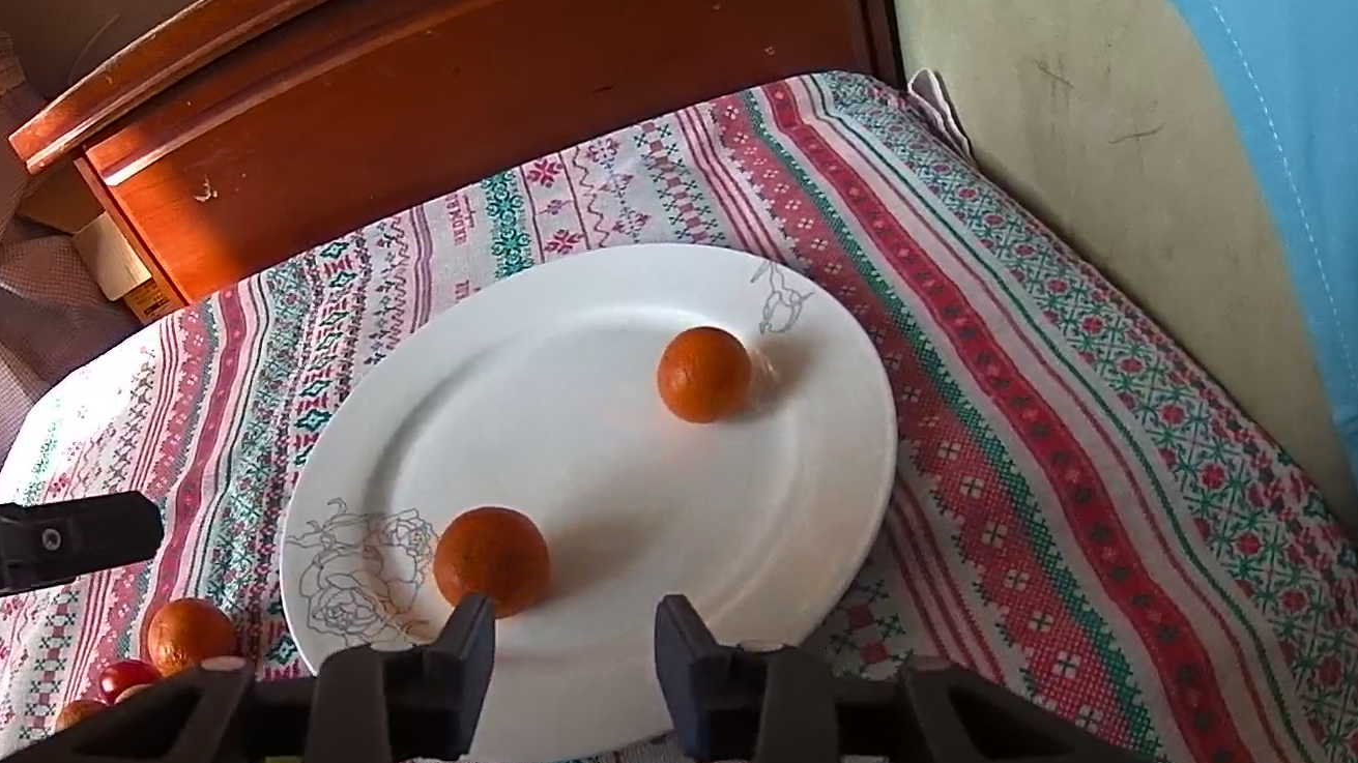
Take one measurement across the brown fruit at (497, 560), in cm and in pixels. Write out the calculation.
Physical size: about 3.1 cm
Edge pixels: (438, 545), (550, 574)
Size in pixels = sqrt((550 - 438)^2 + (574 - 545)^2) = 116 px
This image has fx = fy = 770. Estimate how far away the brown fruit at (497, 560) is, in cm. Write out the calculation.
Depth = focal length * physical size / size in pixels = 770 * 3.1 / 116 = 20.6 cm
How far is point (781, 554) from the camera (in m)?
0.19
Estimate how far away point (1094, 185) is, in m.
0.21
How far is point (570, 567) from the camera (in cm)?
21.6
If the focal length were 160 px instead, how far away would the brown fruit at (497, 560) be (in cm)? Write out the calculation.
Depth = focal length * physical size / size in pixels = 160 * 3.1 / 116 = 4.3 cm
